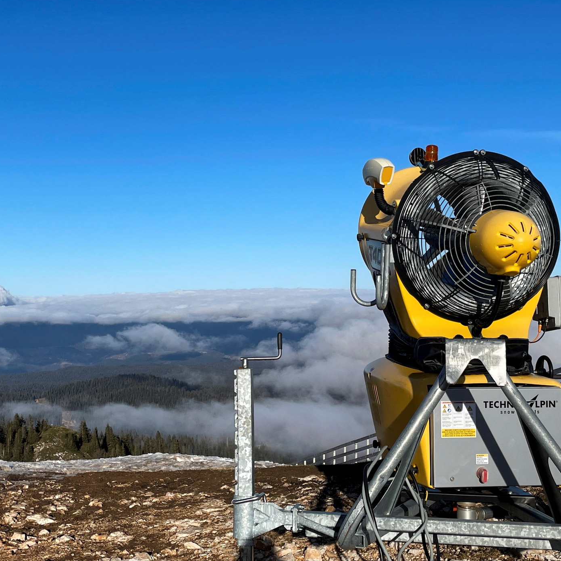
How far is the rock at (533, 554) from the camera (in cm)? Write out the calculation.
Edge pixels: (521, 551), (550, 553)
Physical size ≈ 27.2 cm
Size in pixels = √((550 − 521)² + (553 − 551)²) = 29 px
Focal length ≈ 640 px
Distance from the camera = focal length × physical size / size in pixels = 640 × 27.2 / 29 = 600.3 cm
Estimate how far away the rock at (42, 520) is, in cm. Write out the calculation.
Edge pixels: (27, 516), (53, 522)
Physical size ≈ 34.6 cm
Size in pixels = √((53 − 27)² + (522 − 516)²) = 27 px
Distance from the camera = focal length × physical size / size in pixels = 640 × 34.6 / 27 = 820.1 cm
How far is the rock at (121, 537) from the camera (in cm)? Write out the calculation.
Edge pixels: (107, 535), (132, 538)
Physical size ≈ 29.2 cm
Size in pixels = √((132 − 107)² + (538 − 535)²) = 25 px
Distance from the camera = focal length × physical size / size in pixels = 640 × 29.2 / 25 = 747.5 cm
